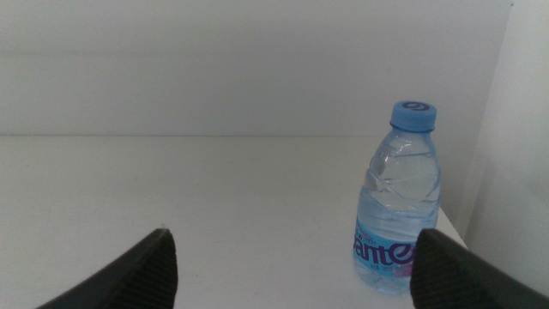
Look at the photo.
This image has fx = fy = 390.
In real life, the bigger of the blue cap at 414,114 and the bottle is the bottle.
Vertical direction in the photo, the bottle to the blue cap at 414,114: up.
To sit at the horizontal centre of the frame, the bottle should move left.
Centring the blue cap at 414,114 horizontally in the photo means moving it to the left.
